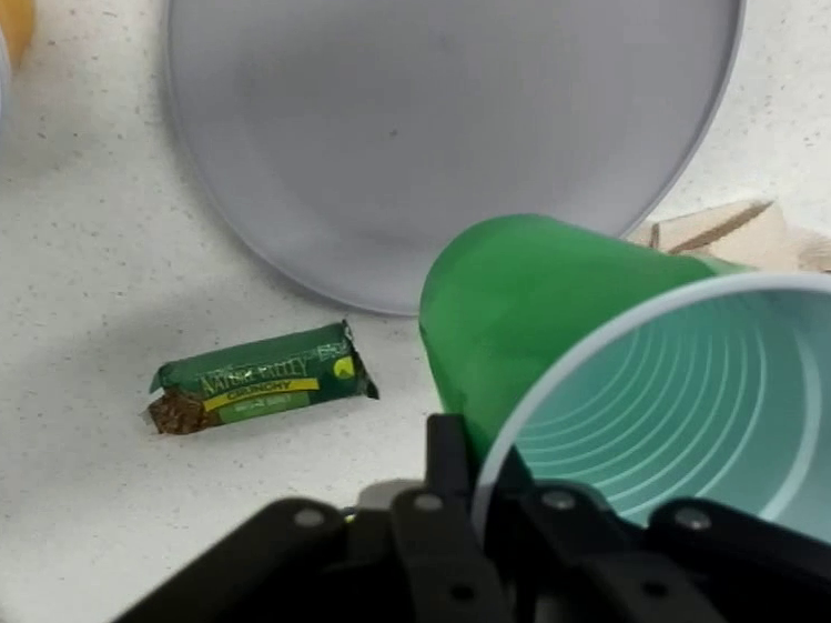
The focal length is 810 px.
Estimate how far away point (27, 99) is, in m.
0.384
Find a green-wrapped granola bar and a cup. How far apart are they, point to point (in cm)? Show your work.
Green-wrapped granola bar: pixel (264, 380), depth ≈ 45.5 cm
Cup: pixel (537, 290), depth ≈ 15.8 cm
Offset across the image ≈ 7.1 cm
Depth offset = 45.5 - 15.8 = 29.7 cm
Straight-line distance = √(offset across the image² + depth offset²) = √(7.1² + 29.7²) = 30.5 cm
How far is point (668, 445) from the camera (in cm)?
20.6
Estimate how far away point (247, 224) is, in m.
0.415
